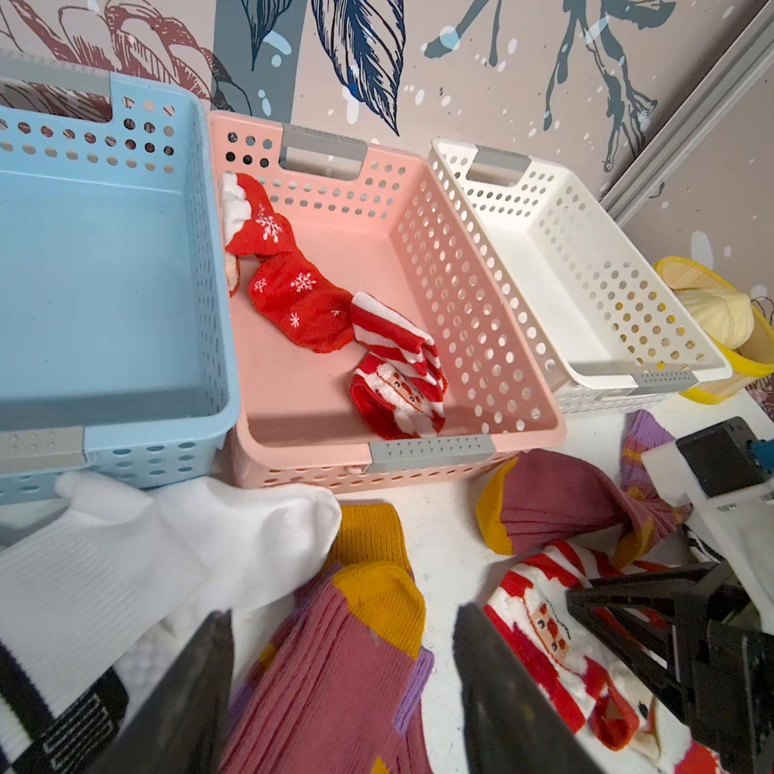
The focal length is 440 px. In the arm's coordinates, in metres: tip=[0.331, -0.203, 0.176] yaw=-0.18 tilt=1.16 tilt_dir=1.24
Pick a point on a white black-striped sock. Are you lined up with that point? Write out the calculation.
White black-striped sock: pixel (4, 604)
Going straight down, the gripper lands at: (234, 692)
Offset right in the image ≈ -0.105 m
Offset up in the image ≈ 0.027 m
Image right, in the arm's axes = (cos(yaw), sin(yaw)) = (cos(-0.18), sin(-0.18)) = (0.984, -0.179)
Image up, in the arm's axes = (-sin(yaw), cos(yaw)) = (0.179, 0.984)
Move = offset right × image right + offset up × image up = -0.105 × (0.984, -0.179) + 0.027 × (0.179, 0.984) = (-0.098, 0.045) m
Goal = tip + move = (0.331, -0.203) + (-0.098, 0.045) = (0.233, -0.158) m
Length of the move = √((-0.098)² + 0.045²) = 0.108 m
Lined up (within 0.02 m)? 0.108 ≥ 0.02, so no
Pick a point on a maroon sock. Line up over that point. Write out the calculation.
Maroon sock: pixel (326, 683)
Going straight down, the gripper lands at: (234, 692)
Offset right in the image ≈ 0.041 m
Offset up in the image ≈ 0.003 m
Image right, in the arm's axes = (cos(yaw), sin(yaw)) = (cos(-0.18), sin(-0.18)) = (0.984, -0.179)
Image up, in the arm's axes = (-sin(yaw), cos(yaw)) = (0.179, 0.984)
Move = offset right × image right + offset up × image up = 0.041 × (0.984, -0.179) + 0.003 × (0.179, 0.984) = (0.041, -0.004) m
Goal = tip + move = (0.331, -0.203) + (0.041, -0.004) = (0.372, -0.207) m
Length of the move = √(0.041² + (-0.004)²) = 0.041 m
Lined up to begin with (within 0.02 m)? 0.041 ≥ 0.02, so no
